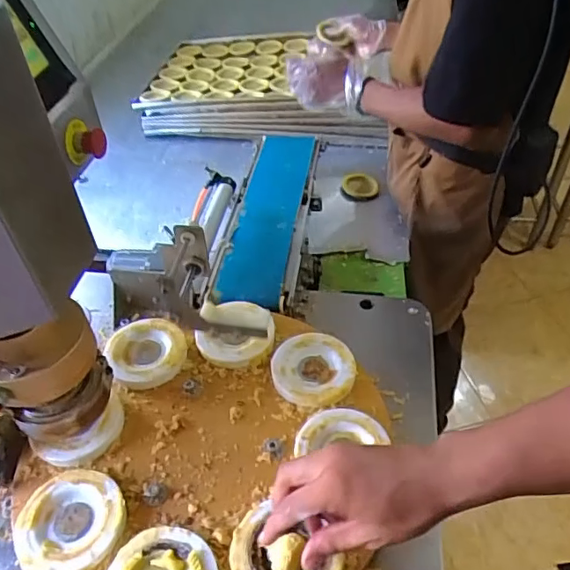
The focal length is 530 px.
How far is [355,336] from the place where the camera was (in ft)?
2.45

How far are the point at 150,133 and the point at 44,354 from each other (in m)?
0.84

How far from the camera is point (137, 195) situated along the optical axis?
106.6 cm

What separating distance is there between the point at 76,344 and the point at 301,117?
78.5 centimetres

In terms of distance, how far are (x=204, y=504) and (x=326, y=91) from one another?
671mm

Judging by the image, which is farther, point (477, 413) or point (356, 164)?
point (477, 413)

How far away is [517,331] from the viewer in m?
1.71

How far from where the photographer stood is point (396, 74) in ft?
2.76

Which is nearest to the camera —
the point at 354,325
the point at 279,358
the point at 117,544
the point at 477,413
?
the point at 117,544

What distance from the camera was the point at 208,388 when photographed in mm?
632

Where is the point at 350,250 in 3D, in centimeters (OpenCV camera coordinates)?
(11.4, -6.0, 91.3)

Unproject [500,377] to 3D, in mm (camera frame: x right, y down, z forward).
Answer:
(669, 287, 1630)

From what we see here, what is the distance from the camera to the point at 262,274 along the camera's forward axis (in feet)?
2.50

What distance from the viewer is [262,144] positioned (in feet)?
3.40

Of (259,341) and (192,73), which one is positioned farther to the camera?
(192,73)

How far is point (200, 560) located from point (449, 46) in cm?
63.5

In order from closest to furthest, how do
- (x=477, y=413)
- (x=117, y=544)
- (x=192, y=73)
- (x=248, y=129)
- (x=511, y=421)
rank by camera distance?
(x=511, y=421) → (x=117, y=544) → (x=248, y=129) → (x=192, y=73) → (x=477, y=413)

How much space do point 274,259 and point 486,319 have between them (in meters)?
1.17

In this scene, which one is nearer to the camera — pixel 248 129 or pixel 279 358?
pixel 279 358

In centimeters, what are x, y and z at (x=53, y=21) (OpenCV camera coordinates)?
(-57.7, -65.6, 131.1)

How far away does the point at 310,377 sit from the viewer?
62.7 cm

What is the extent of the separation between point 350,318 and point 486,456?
37.9 cm

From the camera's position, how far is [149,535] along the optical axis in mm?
492
